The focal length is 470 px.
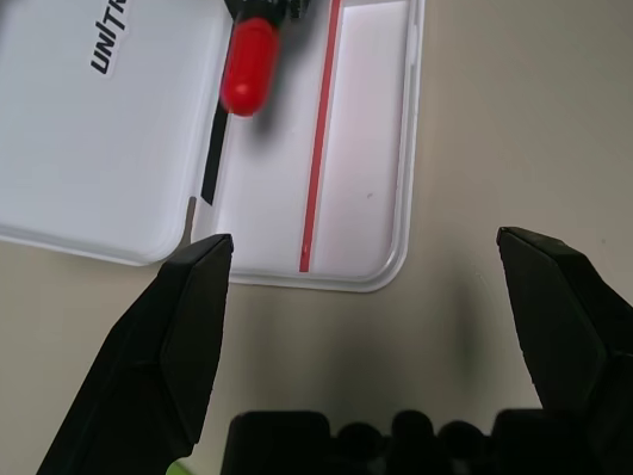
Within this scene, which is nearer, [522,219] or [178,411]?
[178,411]

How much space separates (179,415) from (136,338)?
0.017m

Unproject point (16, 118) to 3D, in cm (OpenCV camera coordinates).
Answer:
(-10.3, -4.1, 16.3)

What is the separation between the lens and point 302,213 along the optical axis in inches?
7.64

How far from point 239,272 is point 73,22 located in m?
0.113

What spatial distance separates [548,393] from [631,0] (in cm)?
18.5

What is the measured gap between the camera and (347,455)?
6.1cm

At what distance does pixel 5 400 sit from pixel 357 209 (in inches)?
6.68

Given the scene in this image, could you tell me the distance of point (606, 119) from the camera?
0.593 feet

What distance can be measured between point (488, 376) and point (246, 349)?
0.299 ft

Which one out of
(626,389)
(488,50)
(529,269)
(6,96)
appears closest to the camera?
(626,389)

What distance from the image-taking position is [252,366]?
18.5 centimetres

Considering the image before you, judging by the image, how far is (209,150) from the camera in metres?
0.204

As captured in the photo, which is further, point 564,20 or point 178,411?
point 564,20

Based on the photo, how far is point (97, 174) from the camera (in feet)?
0.582

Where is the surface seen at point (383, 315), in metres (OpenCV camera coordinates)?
(0.025, 0.030, 0.179)

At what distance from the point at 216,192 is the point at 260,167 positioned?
22mm

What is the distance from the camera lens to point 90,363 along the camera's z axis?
199 mm

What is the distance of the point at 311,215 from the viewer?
0.193m

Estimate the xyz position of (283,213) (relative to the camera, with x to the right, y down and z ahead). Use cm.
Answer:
(-1.4, -1.0, 19.6)

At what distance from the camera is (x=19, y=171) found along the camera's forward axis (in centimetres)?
16.2

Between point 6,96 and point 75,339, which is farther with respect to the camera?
point 75,339

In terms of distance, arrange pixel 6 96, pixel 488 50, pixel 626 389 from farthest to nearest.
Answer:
pixel 488 50 → pixel 6 96 → pixel 626 389
